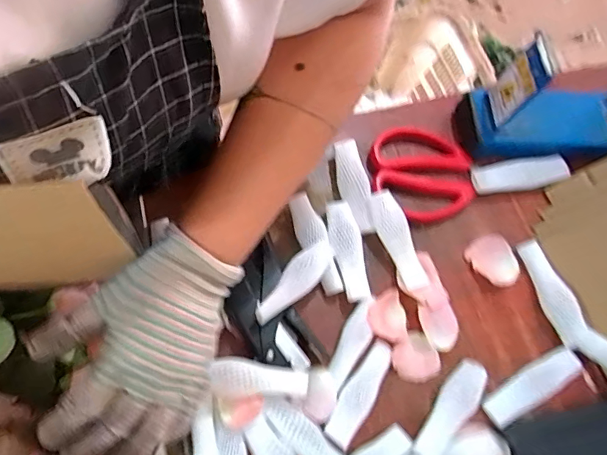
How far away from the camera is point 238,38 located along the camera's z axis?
0.22 metres

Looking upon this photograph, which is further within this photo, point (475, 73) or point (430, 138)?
point (475, 73)

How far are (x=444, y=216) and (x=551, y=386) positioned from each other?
0.544ft

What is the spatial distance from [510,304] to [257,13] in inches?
13.71

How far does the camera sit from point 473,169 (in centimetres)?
48.7

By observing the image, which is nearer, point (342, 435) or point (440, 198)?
point (342, 435)

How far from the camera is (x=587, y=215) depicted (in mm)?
475

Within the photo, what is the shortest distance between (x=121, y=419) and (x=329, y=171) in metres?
0.29

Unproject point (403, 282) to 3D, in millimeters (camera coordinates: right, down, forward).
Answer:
(83, 47, 434)

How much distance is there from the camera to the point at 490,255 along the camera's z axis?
462 millimetres

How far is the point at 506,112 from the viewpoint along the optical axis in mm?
457

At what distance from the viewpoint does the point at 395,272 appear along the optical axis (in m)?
0.44

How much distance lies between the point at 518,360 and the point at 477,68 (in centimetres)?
88.3

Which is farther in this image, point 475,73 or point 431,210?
point 475,73

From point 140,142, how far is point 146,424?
0.17m

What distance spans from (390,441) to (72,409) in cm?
23.8

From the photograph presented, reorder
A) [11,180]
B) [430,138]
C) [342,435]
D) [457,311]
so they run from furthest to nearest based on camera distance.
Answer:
[430,138], [457,311], [342,435], [11,180]

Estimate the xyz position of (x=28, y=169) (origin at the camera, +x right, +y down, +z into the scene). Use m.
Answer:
(-0.113, -0.024, 0.180)

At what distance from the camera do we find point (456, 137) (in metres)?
0.50

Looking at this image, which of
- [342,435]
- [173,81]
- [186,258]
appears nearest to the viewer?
[173,81]

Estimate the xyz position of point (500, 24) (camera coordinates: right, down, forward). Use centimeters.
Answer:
(62.3, -66.2, 166.8)

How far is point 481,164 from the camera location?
495mm

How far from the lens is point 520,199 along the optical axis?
49.3 cm
